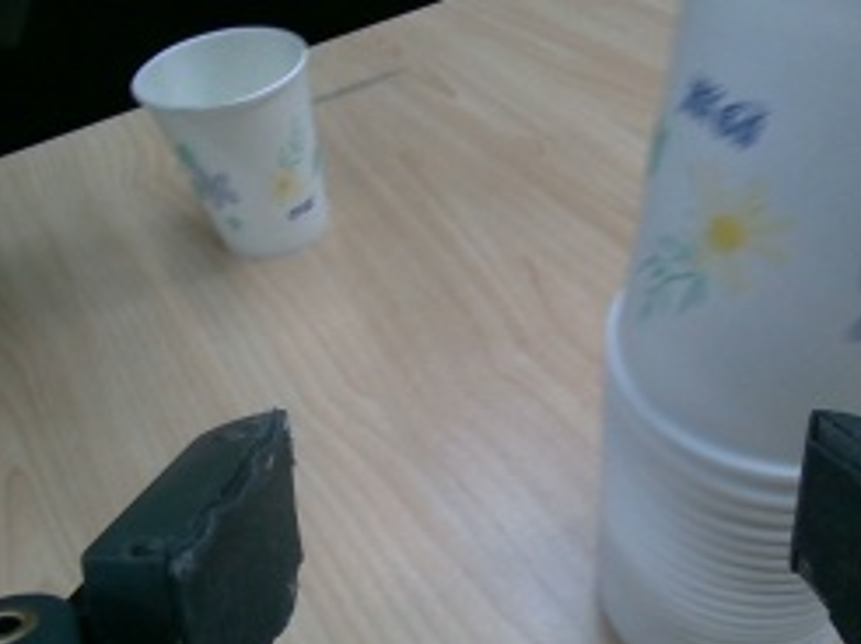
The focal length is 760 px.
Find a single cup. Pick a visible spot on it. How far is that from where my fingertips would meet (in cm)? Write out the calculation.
Where the fingertips would meet: pixel (544, 464), depth ≈ 11.2 cm
Single cup: pixel (229, 138), depth ≈ 30.8 cm
Forward = object depth − fingertip depth = 30.8 − 11.2 = 19.6 cm
Right of the fingertips ≈ -11.2 cm
Down from the fingertips ≈ -12.1 cm
Straight-line distance = √(forward² + right² + down²) = √(19.6² + (-11.2)² + (-12.1)²) = 25.6 cm
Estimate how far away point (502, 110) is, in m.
0.432
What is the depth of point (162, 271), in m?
0.365
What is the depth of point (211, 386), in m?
0.311
